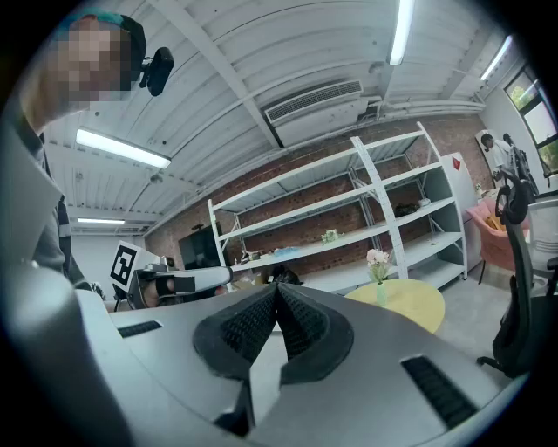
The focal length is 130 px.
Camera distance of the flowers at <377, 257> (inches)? 21.4in.
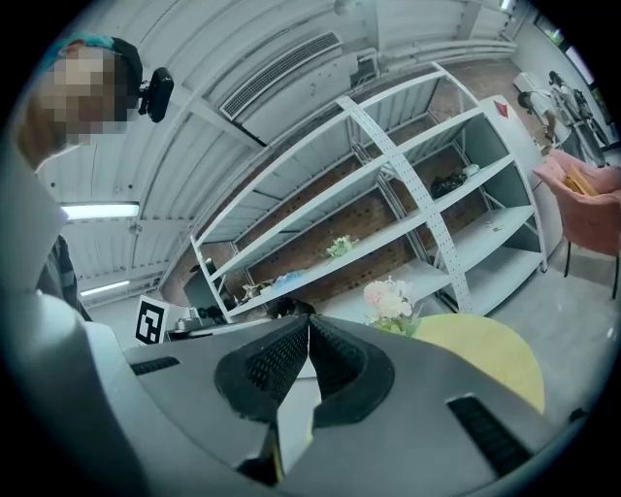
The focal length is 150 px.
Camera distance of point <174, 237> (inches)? 95.0in.
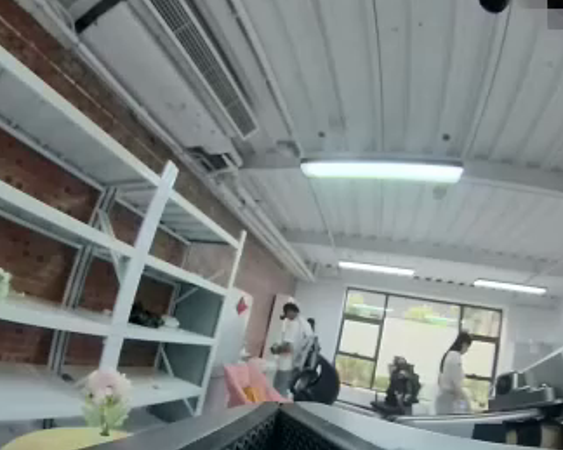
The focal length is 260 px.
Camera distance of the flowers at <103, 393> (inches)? 18.7in.
